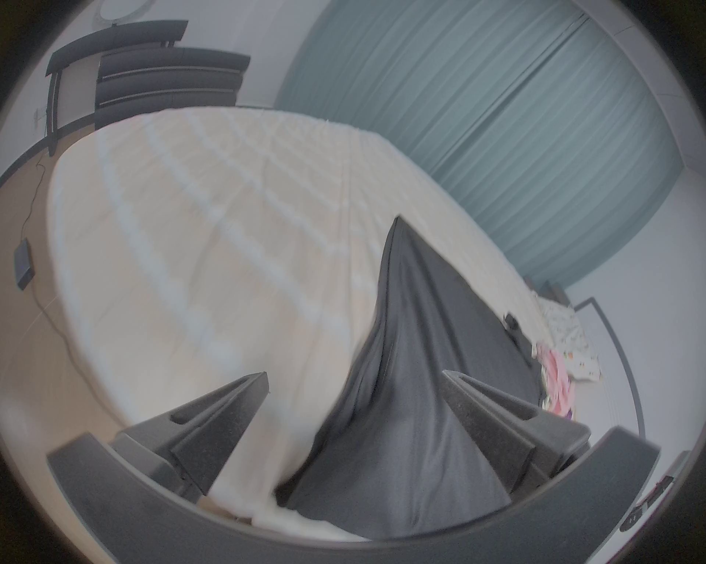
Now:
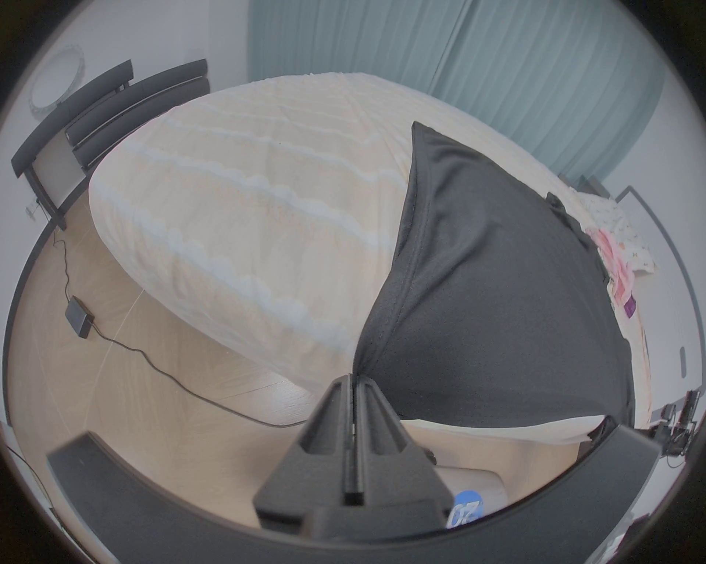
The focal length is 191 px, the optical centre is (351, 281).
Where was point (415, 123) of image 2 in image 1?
[398, 219]
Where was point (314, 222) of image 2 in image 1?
[218, 378]
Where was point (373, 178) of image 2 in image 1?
[311, 315]
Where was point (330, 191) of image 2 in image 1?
[251, 331]
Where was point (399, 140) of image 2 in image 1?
[371, 247]
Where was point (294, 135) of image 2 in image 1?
[253, 215]
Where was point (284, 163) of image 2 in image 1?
[216, 267]
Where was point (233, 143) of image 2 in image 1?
[182, 204]
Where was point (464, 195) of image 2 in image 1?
[412, 341]
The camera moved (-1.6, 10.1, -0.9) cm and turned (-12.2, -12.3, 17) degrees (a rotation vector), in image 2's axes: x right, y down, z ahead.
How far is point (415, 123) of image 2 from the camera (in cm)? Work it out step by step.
Match in image 1: (398, 219)
Lens distortion: too large to triangulate
Depth ≈ 28.3 cm
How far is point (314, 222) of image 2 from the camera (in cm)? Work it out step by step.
Match in image 1: (218, 378)
Lens distortion: too large to triangulate
Depth ≈ 13.5 cm
